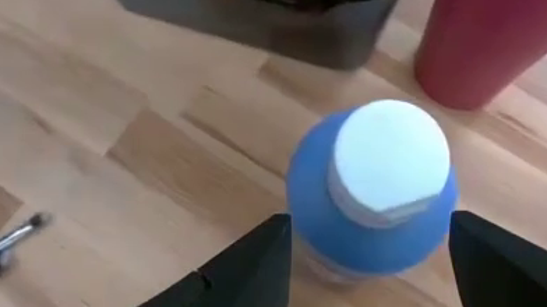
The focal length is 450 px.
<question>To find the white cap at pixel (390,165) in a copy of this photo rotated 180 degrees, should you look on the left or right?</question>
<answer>left</answer>
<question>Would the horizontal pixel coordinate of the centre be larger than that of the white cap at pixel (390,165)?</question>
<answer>no</answer>
